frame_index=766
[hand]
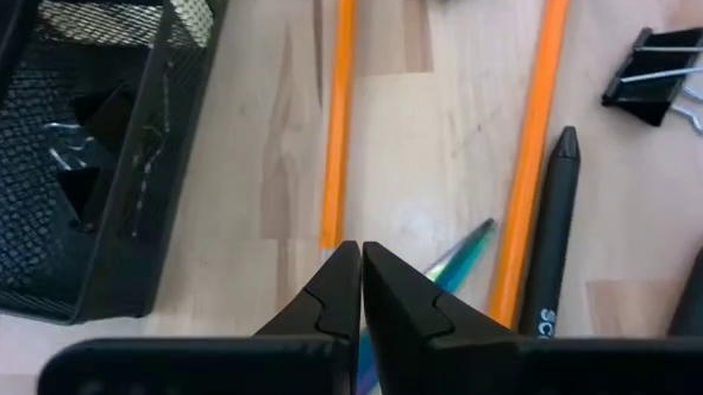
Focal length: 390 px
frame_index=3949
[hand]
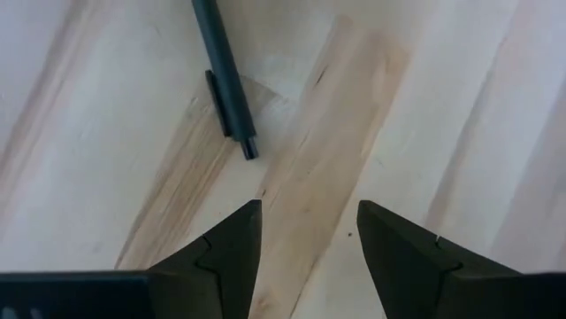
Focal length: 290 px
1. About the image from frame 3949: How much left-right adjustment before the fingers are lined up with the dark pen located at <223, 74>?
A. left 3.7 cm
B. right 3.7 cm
A
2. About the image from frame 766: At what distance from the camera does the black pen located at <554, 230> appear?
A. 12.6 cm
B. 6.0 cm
A
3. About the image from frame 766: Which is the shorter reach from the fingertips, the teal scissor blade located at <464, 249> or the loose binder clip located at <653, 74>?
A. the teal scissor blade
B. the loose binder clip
A
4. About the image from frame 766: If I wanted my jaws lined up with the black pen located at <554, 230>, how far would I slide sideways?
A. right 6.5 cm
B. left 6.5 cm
A
